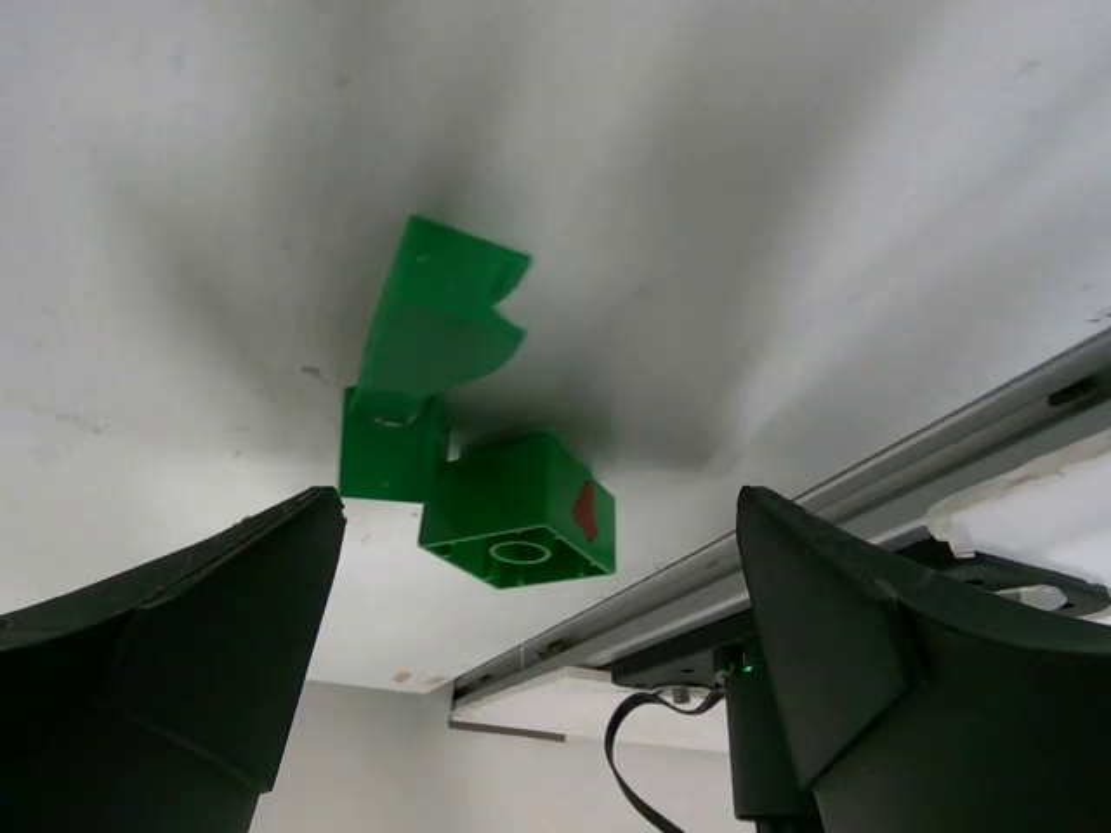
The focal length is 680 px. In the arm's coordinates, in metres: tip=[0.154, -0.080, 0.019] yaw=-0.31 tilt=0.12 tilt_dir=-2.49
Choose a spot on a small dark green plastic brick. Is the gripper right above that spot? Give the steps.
Small dark green plastic brick: pixel (507, 512)
Spot straight below the gripper: (533, 500)
Error right in the picture ≈ -0.004 m
Error up in the picture ≈ 0.013 m
Picture right, in the arm's axes = (cos(yaw), sin(yaw)) = (cos(-0.31), sin(-0.31)) = (0.952, -0.305)
Picture up, in the arm's axes = (-sin(yaw), cos(yaw)) = (0.305, 0.952)
Move = error right × picture right + error up × picture up = -0.004 × (0.952, -0.305) + 0.013 × (0.305, 0.952) = (0.000, 0.014) m
New position = tip + move = (0.154, -0.080) + (0.000, 0.014) = (0.154, -0.066) m
Distance to move = √(0.000² + 0.014²) = 0.014 m
Lined up (within 0.02 m)? 0.014 < 0.02, so yes
